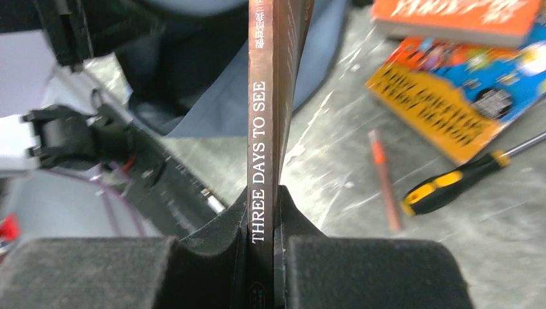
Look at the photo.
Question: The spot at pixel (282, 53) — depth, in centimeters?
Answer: Its depth is about 10.4 centimeters.

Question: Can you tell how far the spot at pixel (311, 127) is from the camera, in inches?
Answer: It's 14.3 inches away.

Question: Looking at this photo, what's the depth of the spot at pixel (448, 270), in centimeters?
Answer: The spot at pixel (448, 270) sits about 3.2 centimeters away.

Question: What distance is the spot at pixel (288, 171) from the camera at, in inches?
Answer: Looks like 14.8 inches.

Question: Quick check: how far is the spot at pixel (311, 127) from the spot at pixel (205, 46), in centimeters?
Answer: About 19.9 centimeters apart.

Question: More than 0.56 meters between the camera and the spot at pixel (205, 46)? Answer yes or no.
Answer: No

